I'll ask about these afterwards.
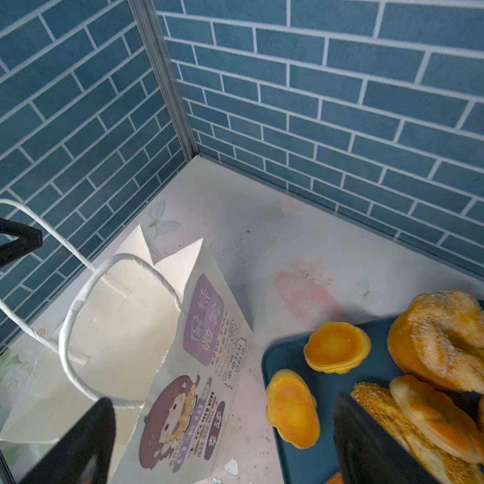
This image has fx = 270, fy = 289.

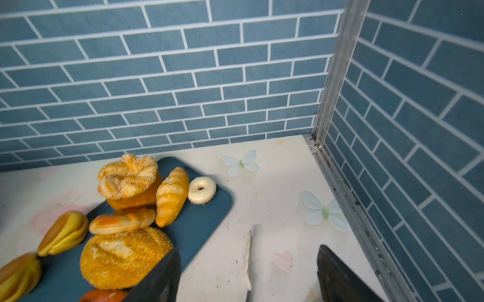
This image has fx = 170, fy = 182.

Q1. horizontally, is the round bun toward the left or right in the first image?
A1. right

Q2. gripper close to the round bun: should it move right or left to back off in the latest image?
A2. right

